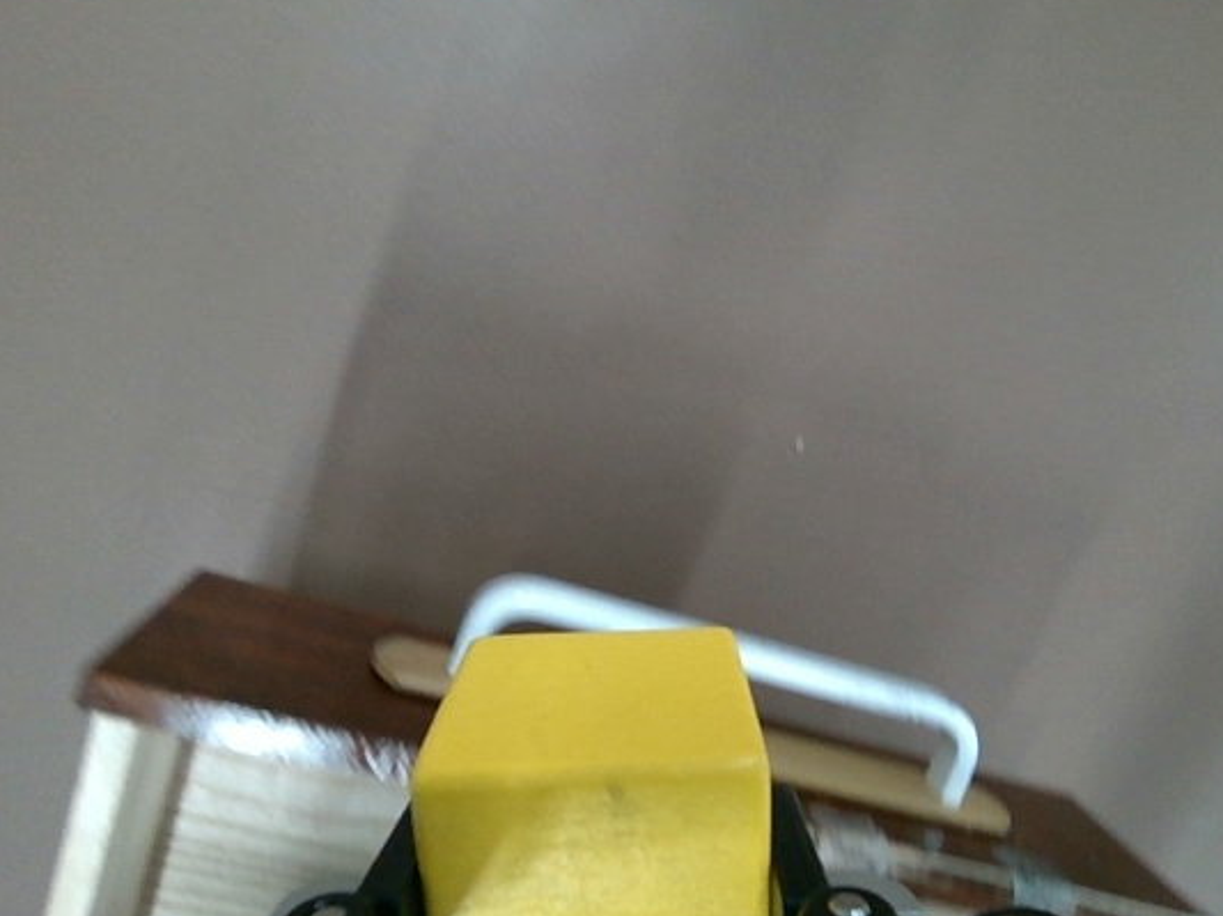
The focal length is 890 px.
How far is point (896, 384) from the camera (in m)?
0.396
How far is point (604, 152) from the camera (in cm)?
35.0
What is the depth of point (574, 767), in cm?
12.2
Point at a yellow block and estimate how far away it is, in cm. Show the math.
Pixel: (590, 832)
Edges: (416, 841), (769, 841)
Span in pixels = 769 − 416 = 353 px
True span ≈ 4.9 cm
Distance from the camera = focal length × true span ÷ span in pixels = 890 × 4.9 ÷ 353 = 12.4 cm
